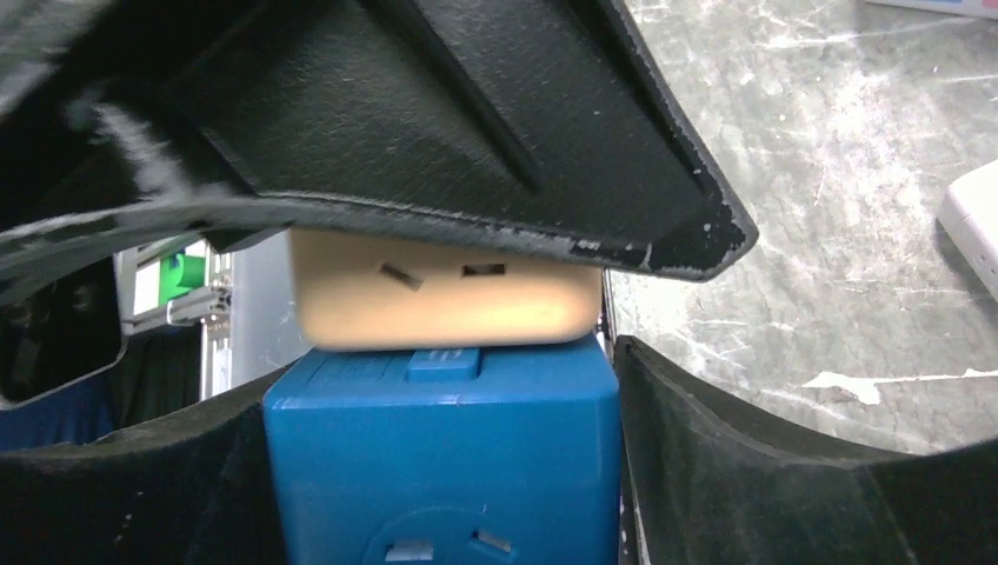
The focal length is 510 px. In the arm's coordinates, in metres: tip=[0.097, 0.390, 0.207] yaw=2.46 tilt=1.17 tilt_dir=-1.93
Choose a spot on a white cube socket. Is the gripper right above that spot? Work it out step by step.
White cube socket: pixel (390, 293)
Where the gripper would land: (695, 361)
Error right in the picture ≈ 0.026 m (as if seen from straight overhead; perspective puts the point's pixel left of the landing spot)
Error up in the picture ≈ 0.004 m
Picture right, in the arm's axes = (cos(yaw), sin(yaw)) = (cos(2.46), sin(2.46)) = (-0.777, 0.630)
Picture up, in the arm's axes = (-sin(yaw), cos(yaw)) = (-0.630, -0.777)
Move = error right × picture right + error up × picture up = 0.026 × (-0.777, 0.630) + 0.004 × (-0.630, -0.777) = (-0.023, 0.013) m
Target = tip + move = (0.097, 0.390) + (-0.023, 0.013) = (0.074, 0.403) m
Distance to move = √((-0.023)² + 0.013²) = 0.026 m
Lined up (within 0.02 m)? 0.026 ≥ 0.02, so no
